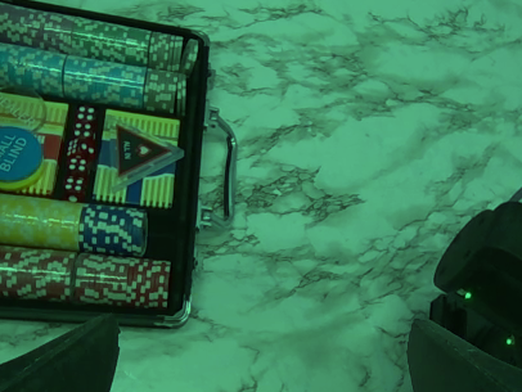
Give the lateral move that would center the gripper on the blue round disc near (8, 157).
215 mm to the left to line up with the blue round disc near (8, 157).
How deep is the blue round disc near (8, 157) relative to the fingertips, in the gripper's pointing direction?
Looks like 245 mm.
